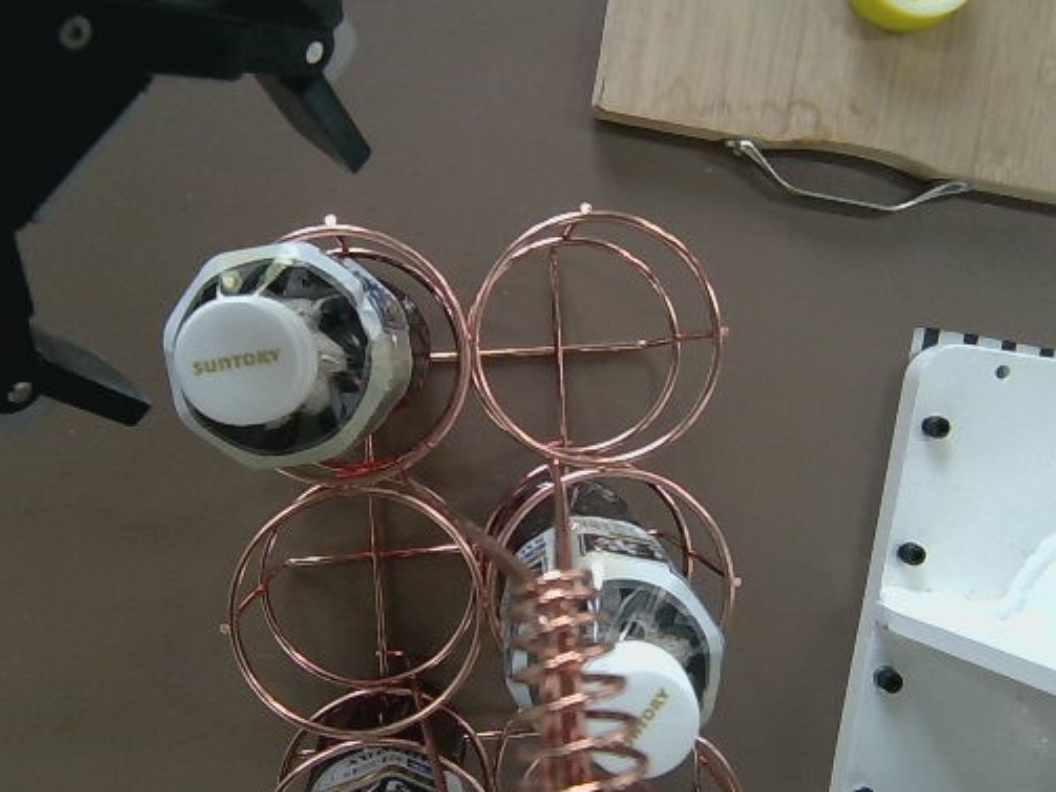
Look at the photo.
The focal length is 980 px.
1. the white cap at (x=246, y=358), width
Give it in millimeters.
35 millimeters
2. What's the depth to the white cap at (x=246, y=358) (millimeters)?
233 millimeters
